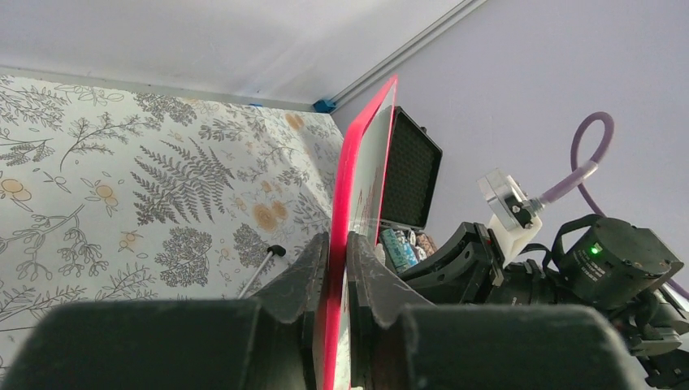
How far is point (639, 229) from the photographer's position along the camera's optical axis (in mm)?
286

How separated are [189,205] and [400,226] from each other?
1.573 feet

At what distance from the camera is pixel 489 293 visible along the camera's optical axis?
0.996 ft

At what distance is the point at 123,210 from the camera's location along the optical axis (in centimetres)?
28.7

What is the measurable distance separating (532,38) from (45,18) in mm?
890

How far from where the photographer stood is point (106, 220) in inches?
10.67

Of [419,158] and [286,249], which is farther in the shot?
[419,158]

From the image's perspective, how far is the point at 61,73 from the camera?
1.041 ft

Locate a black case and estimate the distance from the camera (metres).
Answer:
(411, 175), 0.778 metres

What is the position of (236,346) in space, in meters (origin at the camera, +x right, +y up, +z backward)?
(-0.011, -0.015, -0.035)

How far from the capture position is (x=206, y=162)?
407 millimetres

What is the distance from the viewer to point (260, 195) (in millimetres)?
465

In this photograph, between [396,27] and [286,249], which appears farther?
[396,27]

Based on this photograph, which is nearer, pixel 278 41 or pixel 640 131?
pixel 278 41

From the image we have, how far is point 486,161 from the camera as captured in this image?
891 millimetres

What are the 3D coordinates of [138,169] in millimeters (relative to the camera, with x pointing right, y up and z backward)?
(-192, 27, -321)

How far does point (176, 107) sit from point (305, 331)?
417 millimetres

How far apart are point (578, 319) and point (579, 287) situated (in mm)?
321
